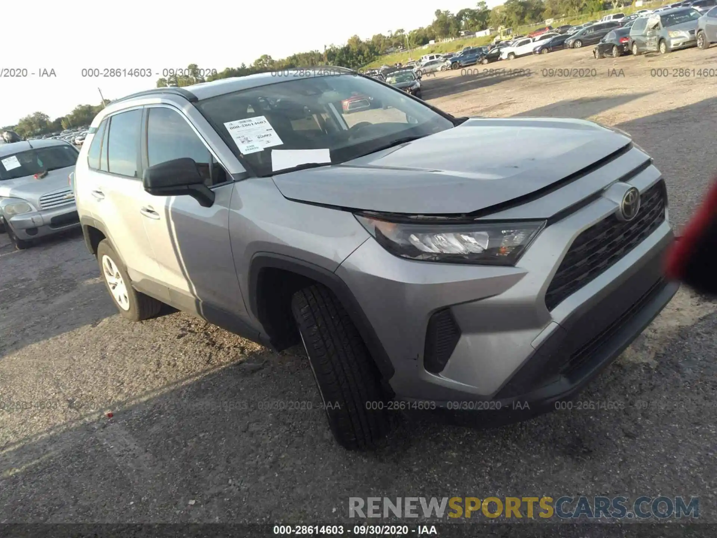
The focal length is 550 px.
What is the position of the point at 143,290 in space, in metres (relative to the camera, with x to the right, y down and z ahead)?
(-1.62, 0.16, 4.18)

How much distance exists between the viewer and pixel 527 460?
98.4 inches

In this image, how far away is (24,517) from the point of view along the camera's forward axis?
2725 millimetres

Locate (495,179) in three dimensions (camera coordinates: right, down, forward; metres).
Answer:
(0.53, -0.35, 2.16)

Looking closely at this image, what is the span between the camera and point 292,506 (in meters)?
2.49

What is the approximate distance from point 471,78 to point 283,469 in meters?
33.6

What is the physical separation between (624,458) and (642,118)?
8.73 metres

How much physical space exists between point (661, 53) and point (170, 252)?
2287cm

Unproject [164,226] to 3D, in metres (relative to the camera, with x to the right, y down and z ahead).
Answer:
(-1.18, -0.25, 3.37)

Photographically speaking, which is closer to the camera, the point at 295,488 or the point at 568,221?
the point at 568,221

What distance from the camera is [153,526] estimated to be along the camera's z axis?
251cm

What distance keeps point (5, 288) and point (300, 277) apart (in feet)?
19.9

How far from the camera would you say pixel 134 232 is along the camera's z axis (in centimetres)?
382

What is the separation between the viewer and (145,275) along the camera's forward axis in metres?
3.99

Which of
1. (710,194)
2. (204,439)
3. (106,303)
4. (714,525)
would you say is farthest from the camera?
(106,303)

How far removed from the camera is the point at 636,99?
11641 mm

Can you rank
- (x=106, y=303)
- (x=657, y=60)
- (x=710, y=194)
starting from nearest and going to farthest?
(x=710, y=194), (x=106, y=303), (x=657, y=60)

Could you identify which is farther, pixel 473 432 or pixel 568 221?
pixel 473 432

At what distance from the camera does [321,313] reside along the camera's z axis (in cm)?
243

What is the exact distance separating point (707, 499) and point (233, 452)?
215 centimetres

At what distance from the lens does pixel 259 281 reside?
2715 mm

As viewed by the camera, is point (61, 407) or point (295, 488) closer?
point (295, 488)

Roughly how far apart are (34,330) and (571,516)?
4.96 meters
